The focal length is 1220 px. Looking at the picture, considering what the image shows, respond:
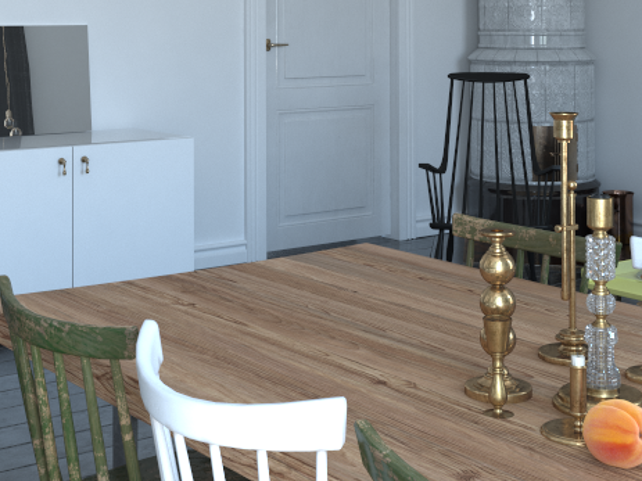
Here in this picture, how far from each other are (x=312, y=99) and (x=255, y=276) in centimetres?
401

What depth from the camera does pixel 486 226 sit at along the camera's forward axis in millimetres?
2815

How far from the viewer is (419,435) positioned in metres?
1.74

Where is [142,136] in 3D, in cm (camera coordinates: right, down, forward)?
(-136, -78, 931)

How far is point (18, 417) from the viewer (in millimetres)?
4061

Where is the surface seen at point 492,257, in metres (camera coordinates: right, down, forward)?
(0.26, 0.02, 1.88)

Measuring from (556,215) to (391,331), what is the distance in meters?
4.76

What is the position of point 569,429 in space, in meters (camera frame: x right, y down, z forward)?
(0.34, 0.25, 1.75)

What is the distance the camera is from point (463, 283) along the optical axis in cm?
266

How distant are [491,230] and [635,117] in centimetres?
533

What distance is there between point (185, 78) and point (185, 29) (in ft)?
0.80

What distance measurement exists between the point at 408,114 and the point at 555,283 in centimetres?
147

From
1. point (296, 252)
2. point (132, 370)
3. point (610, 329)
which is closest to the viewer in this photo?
point (610, 329)

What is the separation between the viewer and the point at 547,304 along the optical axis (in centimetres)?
248

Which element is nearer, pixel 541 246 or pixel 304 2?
pixel 541 246

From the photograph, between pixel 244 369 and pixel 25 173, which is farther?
pixel 25 173

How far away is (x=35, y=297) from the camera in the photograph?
2.52m

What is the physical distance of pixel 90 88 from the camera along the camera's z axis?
19.0ft

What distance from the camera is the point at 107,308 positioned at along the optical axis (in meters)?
2.44

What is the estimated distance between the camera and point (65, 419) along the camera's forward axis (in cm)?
199

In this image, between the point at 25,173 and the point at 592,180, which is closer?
the point at 25,173

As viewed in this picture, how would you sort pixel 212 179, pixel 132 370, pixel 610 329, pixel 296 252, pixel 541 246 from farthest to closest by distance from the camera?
pixel 296 252 → pixel 212 179 → pixel 541 246 → pixel 132 370 → pixel 610 329

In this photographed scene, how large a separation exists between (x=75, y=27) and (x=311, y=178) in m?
1.67
